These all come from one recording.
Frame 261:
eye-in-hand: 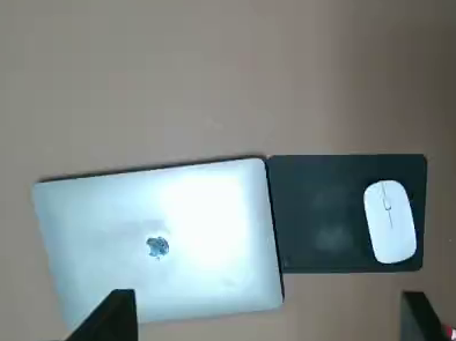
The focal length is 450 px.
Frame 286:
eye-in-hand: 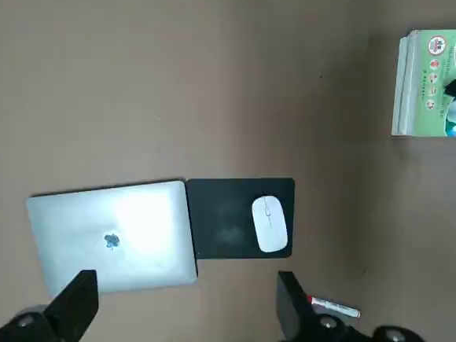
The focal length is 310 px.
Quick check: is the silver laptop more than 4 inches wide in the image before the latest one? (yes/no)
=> yes
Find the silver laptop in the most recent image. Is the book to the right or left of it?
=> right
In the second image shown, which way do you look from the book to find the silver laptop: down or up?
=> down
